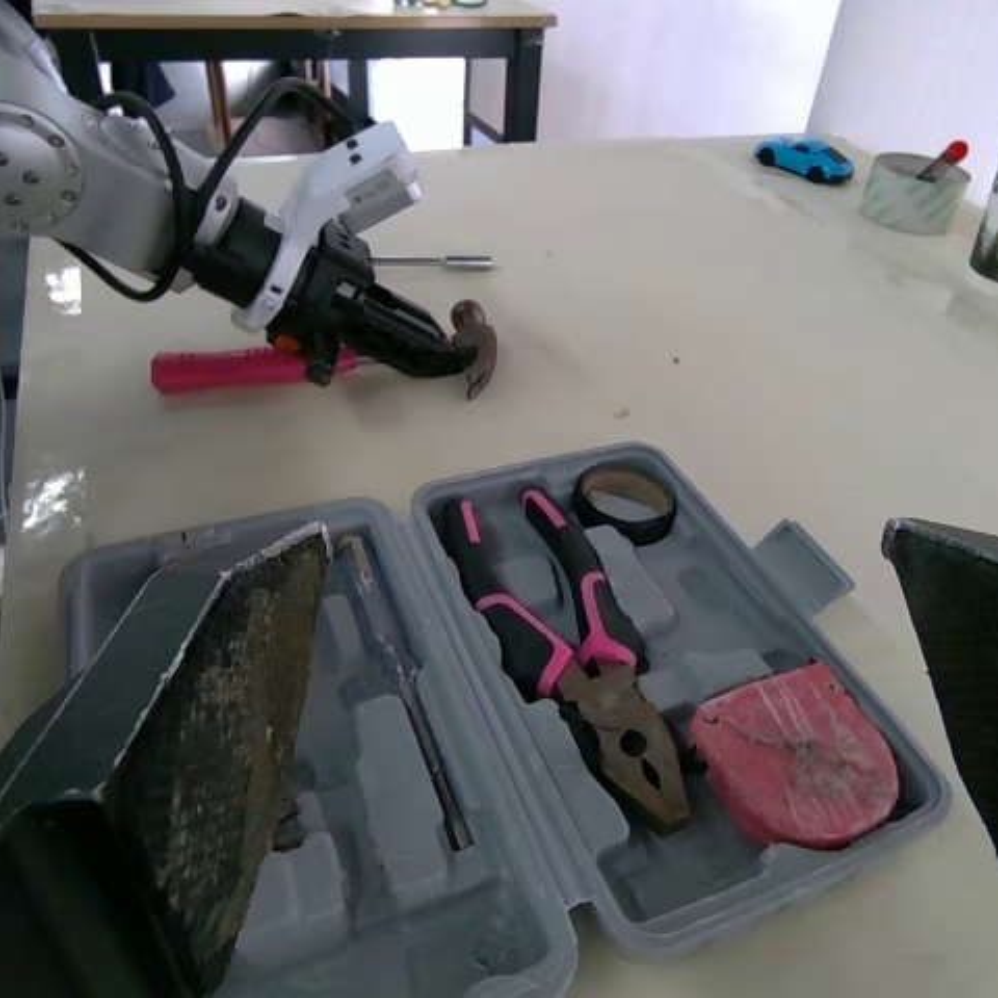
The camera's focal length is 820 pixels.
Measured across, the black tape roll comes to 4.1 cm.
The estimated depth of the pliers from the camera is 25.2 cm.
